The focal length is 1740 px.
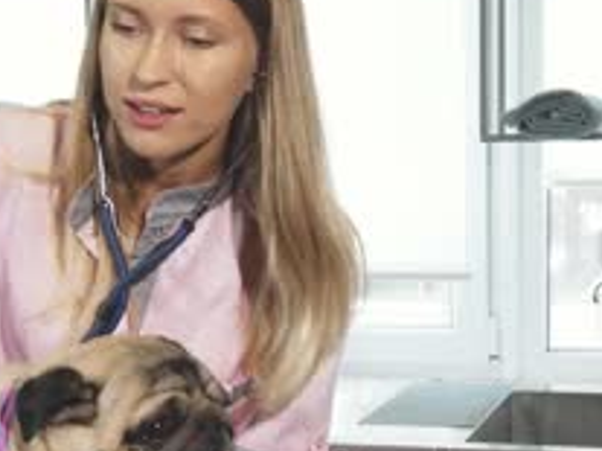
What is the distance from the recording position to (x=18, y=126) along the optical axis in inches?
63.4

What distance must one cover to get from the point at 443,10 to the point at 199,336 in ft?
6.99

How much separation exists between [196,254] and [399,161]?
2091mm

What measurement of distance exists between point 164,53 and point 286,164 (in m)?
0.17

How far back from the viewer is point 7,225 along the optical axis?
62.4 inches

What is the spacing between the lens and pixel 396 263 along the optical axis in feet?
11.9

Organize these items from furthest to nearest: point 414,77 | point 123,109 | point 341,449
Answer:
1. point 414,77
2. point 341,449
3. point 123,109

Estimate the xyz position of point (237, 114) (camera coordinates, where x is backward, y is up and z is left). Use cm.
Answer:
(-156, 10, 6)

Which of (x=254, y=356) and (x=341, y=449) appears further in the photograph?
(x=341, y=449)

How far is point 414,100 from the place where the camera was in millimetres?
3617

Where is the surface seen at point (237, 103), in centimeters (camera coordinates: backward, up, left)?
(-150, 10, 5)

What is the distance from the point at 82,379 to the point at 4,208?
0.40 m

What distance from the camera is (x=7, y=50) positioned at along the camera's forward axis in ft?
12.1

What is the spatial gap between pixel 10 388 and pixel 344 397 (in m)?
2.09

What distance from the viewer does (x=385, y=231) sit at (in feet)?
12.0

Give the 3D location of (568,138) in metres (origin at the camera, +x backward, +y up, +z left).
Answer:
(-3.15, 0.16, -0.49)

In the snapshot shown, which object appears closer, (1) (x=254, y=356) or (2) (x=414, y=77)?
(1) (x=254, y=356)

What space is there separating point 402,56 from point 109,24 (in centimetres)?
219

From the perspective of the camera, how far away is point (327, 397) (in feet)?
5.20

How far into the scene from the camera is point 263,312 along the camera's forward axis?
5.10 ft

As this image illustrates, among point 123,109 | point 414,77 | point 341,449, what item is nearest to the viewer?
point 123,109

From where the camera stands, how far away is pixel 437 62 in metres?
3.60

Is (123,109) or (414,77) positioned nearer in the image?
(123,109)
